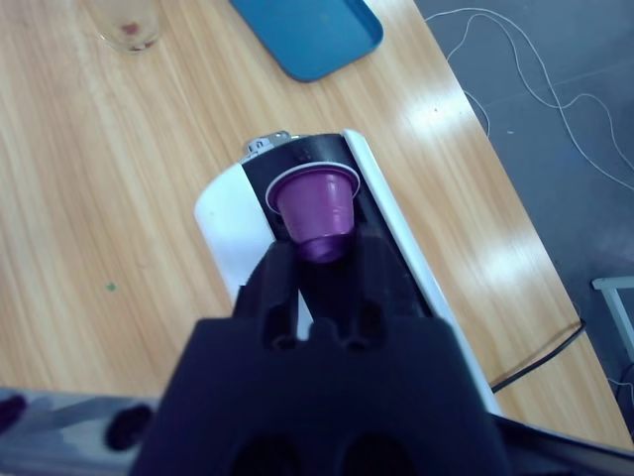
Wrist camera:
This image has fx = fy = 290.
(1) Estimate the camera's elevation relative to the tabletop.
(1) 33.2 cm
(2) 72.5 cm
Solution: (1)
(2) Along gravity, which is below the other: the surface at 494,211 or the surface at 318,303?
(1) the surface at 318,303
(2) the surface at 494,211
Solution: (2)
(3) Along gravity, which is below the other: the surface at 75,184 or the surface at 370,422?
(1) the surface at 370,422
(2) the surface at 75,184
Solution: (2)
